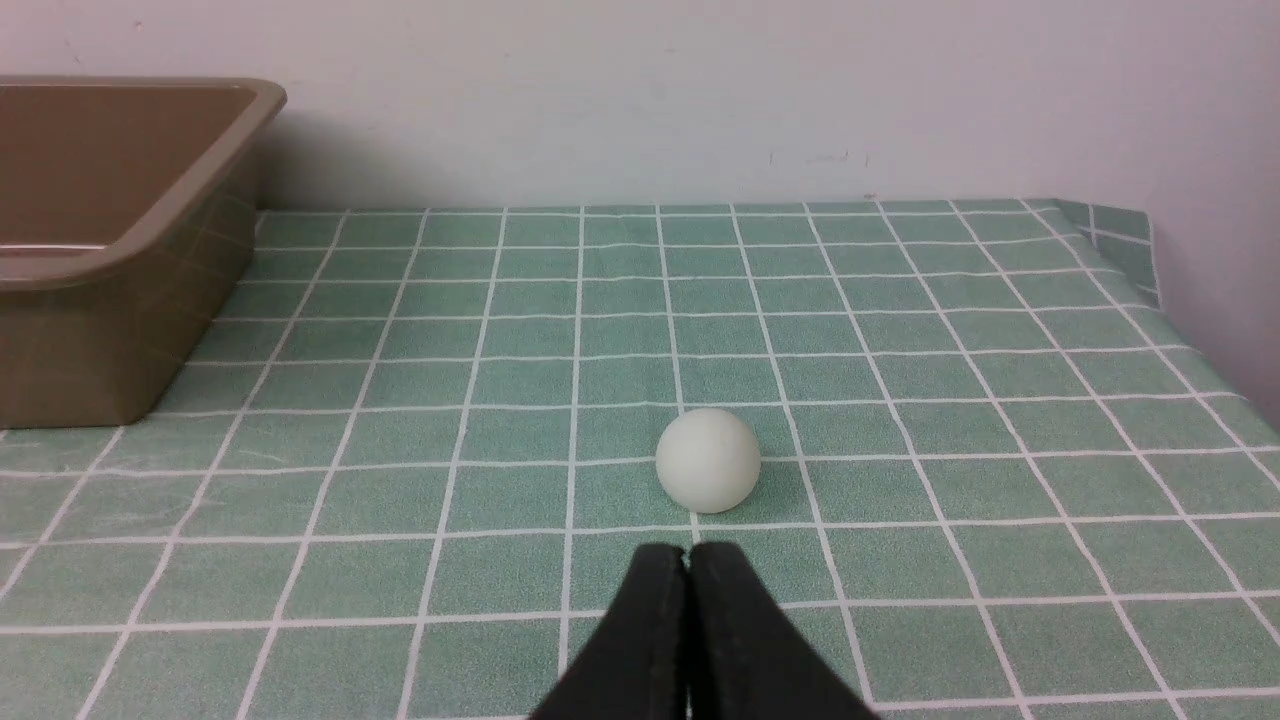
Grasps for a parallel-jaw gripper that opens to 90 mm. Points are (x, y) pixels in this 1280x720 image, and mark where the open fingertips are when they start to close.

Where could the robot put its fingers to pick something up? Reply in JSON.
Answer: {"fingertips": [[630, 487], [778, 463]]}

